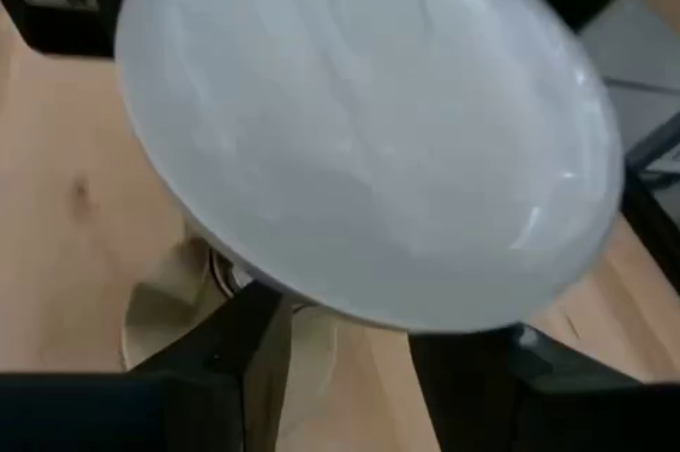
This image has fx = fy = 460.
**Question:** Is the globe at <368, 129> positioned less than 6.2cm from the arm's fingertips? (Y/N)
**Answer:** Y

